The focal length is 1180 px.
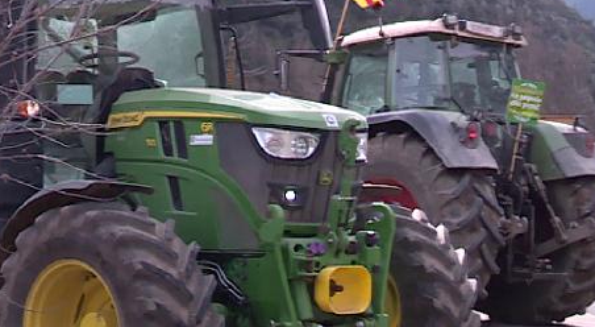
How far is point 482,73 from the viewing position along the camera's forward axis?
1155 centimetres

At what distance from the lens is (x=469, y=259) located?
964cm

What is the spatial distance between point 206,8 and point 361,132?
142cm

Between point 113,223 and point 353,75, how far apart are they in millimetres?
6295

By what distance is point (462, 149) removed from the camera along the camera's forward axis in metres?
10.0

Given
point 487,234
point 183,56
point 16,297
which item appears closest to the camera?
point 16,297

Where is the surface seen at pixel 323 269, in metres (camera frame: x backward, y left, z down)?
(-6.13, -0.13, 0.55)

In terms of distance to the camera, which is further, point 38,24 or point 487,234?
point 487,234

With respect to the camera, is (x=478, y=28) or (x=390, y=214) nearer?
(x=390, y=214)

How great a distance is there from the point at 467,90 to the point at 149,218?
20.1ft

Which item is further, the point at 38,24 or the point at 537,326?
the point at 537,326

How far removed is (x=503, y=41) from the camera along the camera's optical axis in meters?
11.7

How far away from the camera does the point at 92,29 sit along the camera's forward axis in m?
6.05

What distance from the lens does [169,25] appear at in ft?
23.7

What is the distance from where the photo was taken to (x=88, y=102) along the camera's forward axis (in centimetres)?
654

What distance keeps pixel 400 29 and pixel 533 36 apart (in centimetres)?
5084

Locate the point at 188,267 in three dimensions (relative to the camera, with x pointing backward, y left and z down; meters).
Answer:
(-5.54, 0.51, 0.49)

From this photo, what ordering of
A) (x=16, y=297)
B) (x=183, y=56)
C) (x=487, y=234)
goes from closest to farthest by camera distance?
1. (x=16, y=297)
2. (x=183, y=56)
3. (x=487, y=234)

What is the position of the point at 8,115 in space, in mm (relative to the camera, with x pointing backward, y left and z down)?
(-5503, 1368, -230)

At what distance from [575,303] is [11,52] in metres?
6.49

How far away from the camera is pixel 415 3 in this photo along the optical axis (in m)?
56.5

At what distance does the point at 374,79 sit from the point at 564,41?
2094 inches

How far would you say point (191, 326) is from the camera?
17.8 feet
